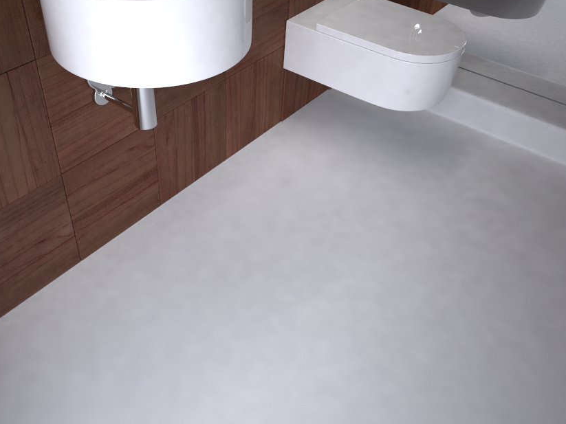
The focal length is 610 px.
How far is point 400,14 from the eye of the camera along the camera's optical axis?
6.70ft

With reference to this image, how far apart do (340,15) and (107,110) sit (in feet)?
2.91

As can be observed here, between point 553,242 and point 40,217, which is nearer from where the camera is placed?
point 40,217

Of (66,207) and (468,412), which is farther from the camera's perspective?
(66,207)

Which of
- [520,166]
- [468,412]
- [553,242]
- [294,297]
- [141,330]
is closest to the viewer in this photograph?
[468,412]

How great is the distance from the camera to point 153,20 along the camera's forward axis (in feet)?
3.35

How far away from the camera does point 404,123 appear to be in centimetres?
234

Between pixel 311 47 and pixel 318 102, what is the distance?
43 cm

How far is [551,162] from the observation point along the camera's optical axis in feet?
7.25

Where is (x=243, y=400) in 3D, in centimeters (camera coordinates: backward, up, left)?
(-143, -44, 9)

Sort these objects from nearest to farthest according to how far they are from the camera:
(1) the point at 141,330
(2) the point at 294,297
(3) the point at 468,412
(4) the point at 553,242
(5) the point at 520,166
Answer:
(3) the point at 468,412, (1) the point at 141,330, (2) the point at 294,297, (4) the point at 553,242, (5) the point at 520,166

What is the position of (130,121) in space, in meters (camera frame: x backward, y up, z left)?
(-1.62, 0.24, 0.41)

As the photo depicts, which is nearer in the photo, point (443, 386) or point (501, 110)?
point (443, 386)

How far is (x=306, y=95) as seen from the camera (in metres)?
2.37

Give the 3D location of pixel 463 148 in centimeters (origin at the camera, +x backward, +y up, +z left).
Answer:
(-224, 23, -66)

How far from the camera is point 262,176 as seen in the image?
6.74 feet

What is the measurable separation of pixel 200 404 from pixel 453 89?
60.0 inches

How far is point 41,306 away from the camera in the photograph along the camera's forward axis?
1590mm

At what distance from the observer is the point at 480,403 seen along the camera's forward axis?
4.82 ft

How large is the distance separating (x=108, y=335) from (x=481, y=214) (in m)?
1.20

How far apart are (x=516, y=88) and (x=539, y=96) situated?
87 mm

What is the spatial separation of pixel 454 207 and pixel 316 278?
0.57 meters

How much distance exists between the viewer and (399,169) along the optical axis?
213 centimetres
